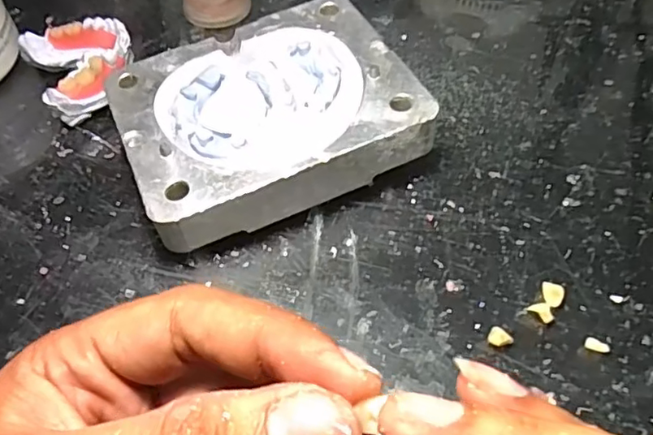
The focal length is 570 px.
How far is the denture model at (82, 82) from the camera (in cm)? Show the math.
Endpoints: (21, 54), (133, 54)
Physical size: about 6.4 cm
Apparent size = 133 - 21 = 112 px
Distance from the camera = focal length * physical size / apparent size = 570 * 6.4 / 112 = 32.6 cm
